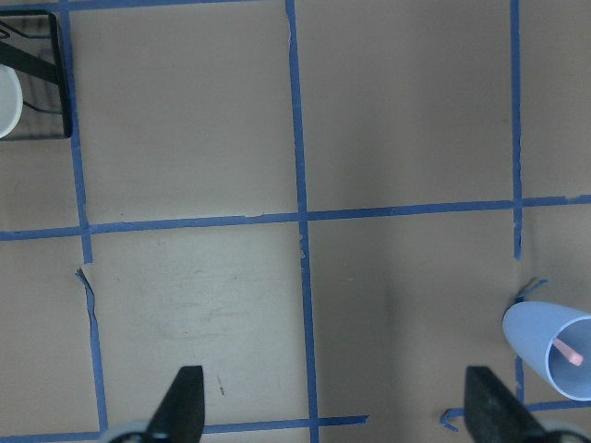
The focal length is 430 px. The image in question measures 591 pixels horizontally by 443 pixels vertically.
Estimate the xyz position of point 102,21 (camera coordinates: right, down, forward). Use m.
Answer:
(-0.206, -0.214, 0.452)

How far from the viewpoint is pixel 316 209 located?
1.553ft

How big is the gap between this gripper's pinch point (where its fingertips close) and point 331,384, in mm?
354

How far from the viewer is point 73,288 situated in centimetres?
47.5

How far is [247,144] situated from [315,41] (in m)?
0.132

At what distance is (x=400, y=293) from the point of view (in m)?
0.483

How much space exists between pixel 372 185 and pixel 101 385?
380 mm

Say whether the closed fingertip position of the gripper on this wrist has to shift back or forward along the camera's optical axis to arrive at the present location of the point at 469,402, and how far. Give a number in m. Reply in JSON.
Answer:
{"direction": "back", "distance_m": 0.019}

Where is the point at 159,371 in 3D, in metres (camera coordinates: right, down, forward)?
(-0.157, 0.168, 0.485)

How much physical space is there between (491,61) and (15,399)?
65.1 centimetres

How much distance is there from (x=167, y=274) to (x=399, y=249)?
260 mm

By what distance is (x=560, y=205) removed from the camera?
47.9cm

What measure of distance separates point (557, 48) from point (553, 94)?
5.0 cm

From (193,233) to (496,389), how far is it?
389mm

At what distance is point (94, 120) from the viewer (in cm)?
46.1

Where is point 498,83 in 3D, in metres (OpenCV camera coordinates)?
(0.218, -0.152, 0.466)

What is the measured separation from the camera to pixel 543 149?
0.473 metres

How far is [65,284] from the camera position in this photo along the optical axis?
18.68 inches

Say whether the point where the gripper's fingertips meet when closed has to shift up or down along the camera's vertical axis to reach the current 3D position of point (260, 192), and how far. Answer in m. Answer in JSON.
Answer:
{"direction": "up", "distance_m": 0.091}

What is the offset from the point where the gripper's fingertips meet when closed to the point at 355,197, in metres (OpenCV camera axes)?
(0.052, -0.086, 0.313)

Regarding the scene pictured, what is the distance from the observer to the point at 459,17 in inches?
18.10

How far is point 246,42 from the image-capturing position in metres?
0.457
